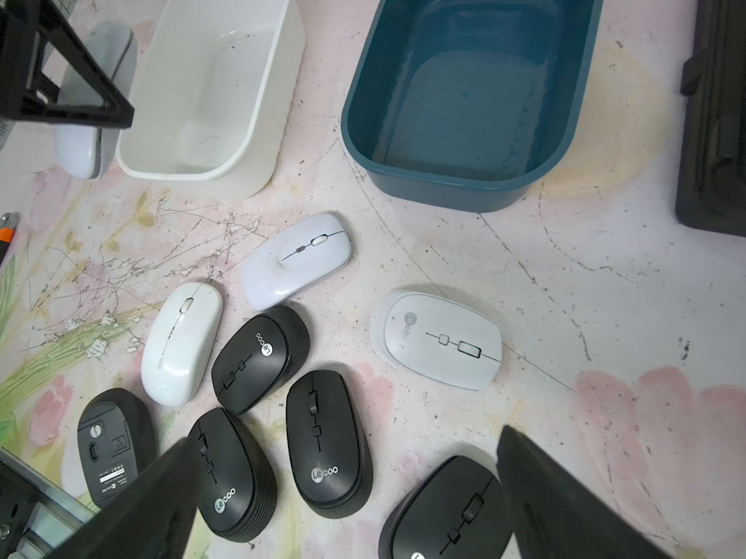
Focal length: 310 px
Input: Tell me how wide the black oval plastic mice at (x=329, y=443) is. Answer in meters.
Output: 0.060
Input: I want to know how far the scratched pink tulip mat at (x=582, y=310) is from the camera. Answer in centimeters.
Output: 23.4
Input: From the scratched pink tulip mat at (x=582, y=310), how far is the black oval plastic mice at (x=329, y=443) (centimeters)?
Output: 20.9
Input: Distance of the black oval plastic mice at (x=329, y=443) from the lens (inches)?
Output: 9.1
